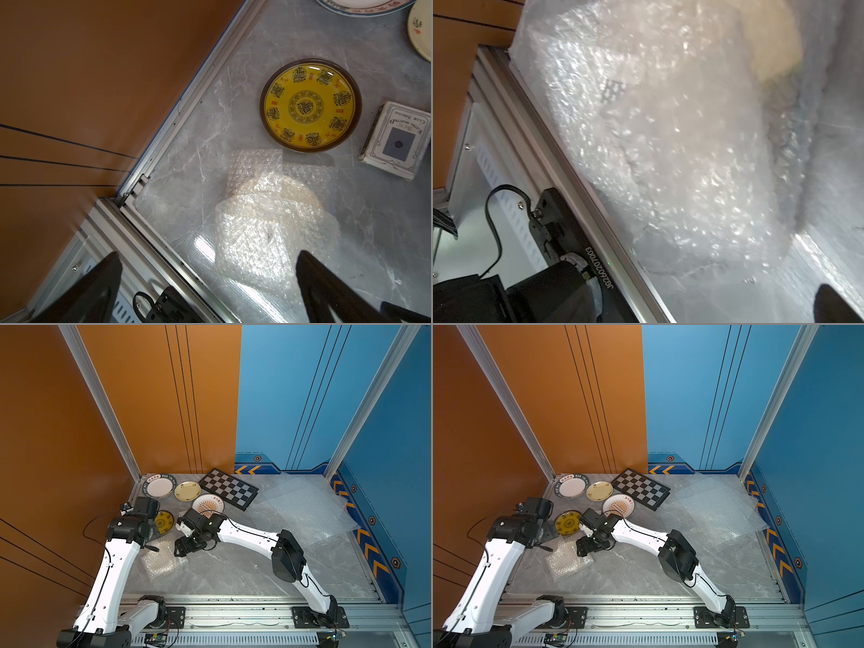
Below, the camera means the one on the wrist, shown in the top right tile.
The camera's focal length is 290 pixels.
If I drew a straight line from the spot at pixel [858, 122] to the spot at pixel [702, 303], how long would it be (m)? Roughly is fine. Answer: 0.17 meters
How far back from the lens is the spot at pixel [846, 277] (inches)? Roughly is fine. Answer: 6 inches
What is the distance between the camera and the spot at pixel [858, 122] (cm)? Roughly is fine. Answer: 13 centimeters
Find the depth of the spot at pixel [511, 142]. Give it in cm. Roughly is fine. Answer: 40 centimeters
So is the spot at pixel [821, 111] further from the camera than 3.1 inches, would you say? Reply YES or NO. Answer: YES
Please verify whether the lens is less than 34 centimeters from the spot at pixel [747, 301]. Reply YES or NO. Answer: YES
